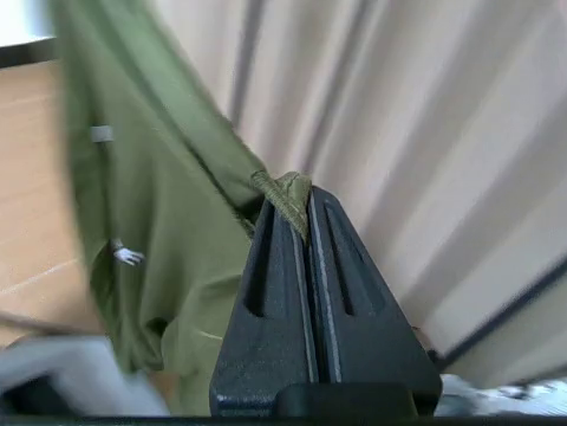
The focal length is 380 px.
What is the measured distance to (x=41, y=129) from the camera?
1.320 m

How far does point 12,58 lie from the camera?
1.557m

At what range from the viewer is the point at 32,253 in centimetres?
104.7

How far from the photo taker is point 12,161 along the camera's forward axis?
4.005 feet

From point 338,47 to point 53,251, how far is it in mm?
923

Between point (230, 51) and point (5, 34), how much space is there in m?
1.212

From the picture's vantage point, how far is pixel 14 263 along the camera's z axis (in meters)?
1.021

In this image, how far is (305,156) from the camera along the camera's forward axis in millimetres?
1101

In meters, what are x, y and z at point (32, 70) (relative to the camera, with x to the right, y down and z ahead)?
(-1.005, -0.571, 1.507)

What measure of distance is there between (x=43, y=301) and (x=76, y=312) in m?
0.094

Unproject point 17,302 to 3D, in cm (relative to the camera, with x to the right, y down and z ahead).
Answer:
(-68.0, 22.8, 95.9)

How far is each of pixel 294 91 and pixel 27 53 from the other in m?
1.335

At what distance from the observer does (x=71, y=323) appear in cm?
95.1

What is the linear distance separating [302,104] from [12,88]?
1.191 metres

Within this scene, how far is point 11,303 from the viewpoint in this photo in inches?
37.55

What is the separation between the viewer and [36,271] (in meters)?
1.017

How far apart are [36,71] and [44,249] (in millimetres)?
863

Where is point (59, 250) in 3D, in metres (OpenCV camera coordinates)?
(-0.631, 0.105, 1.067)
